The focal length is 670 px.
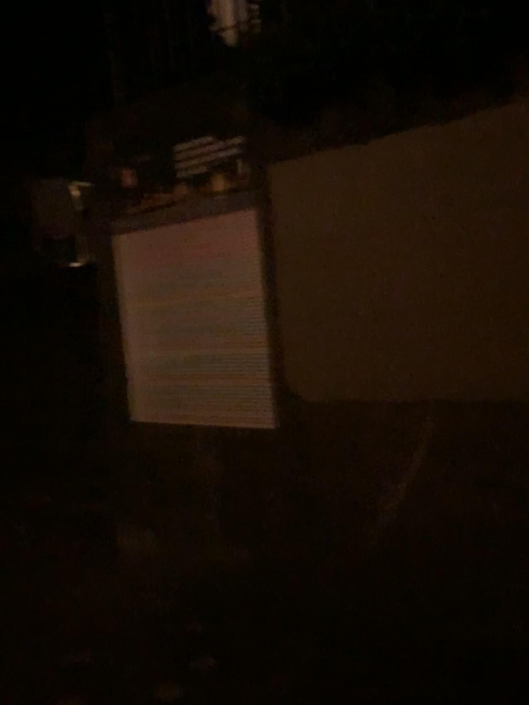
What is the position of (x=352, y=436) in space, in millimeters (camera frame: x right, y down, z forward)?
(331, 316, 2504)

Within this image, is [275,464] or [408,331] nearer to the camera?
[408,331]

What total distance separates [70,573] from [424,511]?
212 centimetres

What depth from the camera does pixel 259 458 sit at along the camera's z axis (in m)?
2.78

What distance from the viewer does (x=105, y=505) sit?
342 centimetres

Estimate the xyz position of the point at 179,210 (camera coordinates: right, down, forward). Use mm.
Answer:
(-370, -616, 2880)

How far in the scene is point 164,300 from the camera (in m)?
2.99

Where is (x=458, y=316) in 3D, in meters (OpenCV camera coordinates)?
(0.65, -0.12, 2.21)

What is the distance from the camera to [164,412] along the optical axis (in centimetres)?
308

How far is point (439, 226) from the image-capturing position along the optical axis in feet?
7.26

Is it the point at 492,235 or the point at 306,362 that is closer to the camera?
the point at 492,235

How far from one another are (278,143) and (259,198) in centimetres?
23

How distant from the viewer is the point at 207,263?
2.82 metres

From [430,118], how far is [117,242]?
62.1 inches

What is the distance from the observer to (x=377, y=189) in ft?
7.65

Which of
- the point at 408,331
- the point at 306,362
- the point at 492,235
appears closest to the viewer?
the point at 492,235

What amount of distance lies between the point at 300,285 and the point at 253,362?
0.40 meters

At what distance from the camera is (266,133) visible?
2.57m

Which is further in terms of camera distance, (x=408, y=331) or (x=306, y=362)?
(x=306, y=362)

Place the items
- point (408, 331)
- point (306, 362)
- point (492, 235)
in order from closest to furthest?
point (492, 235), point (408, 331), point (306, 362)

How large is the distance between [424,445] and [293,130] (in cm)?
126

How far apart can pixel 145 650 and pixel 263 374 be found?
4.05 ft

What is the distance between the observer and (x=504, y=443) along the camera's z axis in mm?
2168
